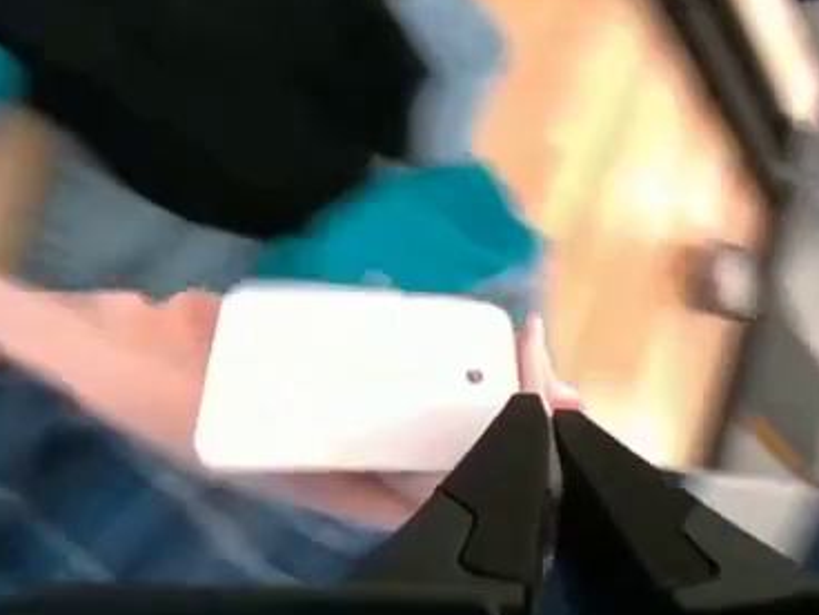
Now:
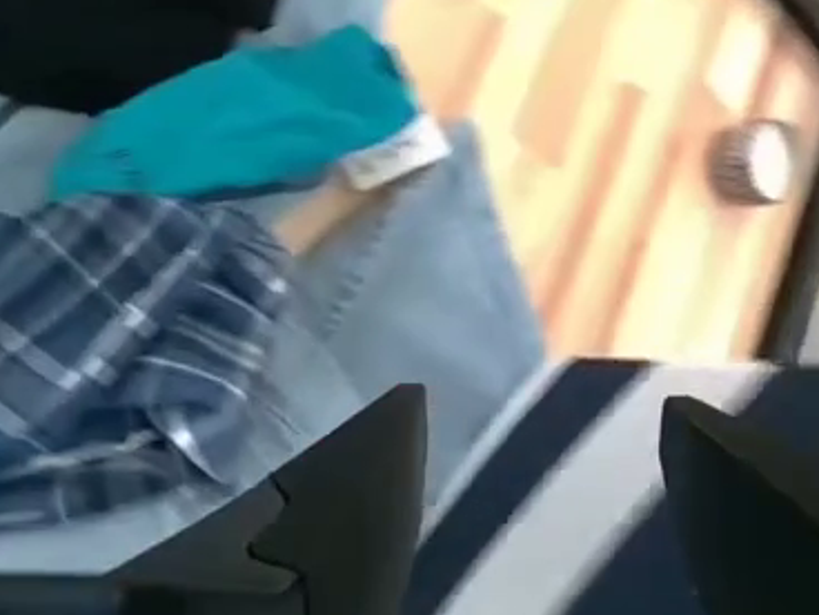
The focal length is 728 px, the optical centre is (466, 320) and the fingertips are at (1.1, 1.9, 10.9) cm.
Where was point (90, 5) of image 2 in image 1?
[276, 131]
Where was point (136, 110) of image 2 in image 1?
[340, 241]
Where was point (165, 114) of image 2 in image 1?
[363, 245]
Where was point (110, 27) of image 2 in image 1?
[288, 153]
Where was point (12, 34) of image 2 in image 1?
[208, 158]
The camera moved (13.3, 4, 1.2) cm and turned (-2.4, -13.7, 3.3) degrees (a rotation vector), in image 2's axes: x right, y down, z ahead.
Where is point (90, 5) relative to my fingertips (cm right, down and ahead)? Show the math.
Same point in image 1: (276, 131)
Lens distortion: small
With the camera's turn undone = (276, 131) rotated by (2.4, 13.7, -3.3) degrees = (442, 111)
Parallax in x = 442 − 90 = 352 px
Pixels from centre = 442 − 466 = -24 px
Depth = (focal length × move right − pixels from centre × move ahead) / parallax = (728 × 13.3 − (-24) × 1.2) / 352 = (9682.4 − (-28.8)) / 352 = 9711.2 / 352 = 27.6 cm
Right of the camera ≈ -14.4 cm
Down from the camera ≈ -12.1 cm
Offset = (right, down, depth) − fingertips = (-14.4, -12.1, 27.6) − (1.1, 1.9, 10.9) = (-15.5, -14.0, 16.7) cm
Would the fingertips close on that exact spot? no
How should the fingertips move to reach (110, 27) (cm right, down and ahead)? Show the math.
Same point in image 1: (288, 153)
Lens distortion: small
With the camera's turn undone = (288, 153) rotated by (2.4, 13.7, -3.3) degrees = (455, 131)
Parallax in x = 455 − 110 = 345 px
Pixels from centre = 455 − 466 = -11 px
Depth = (focal length × move right − pixels from centre × move ahead) / parallax = (728 × 13.3 − (-11) × 1.2) / 345 = (9682.4 − (-13.2)) / 345 = 9695.6 / 345 = 28.1 cm
Right of the camera ≈ -13.9 cm
Down from the camera ≈ -11.4 cm
Offset = (right, down, depth) − fingertips = (-13.9, -11.4, 28.1) − (1.1, 1.9, 10.9) = (-15.0, -13.3, 17.2) cm
Would the fingertips close on that exact spot? no
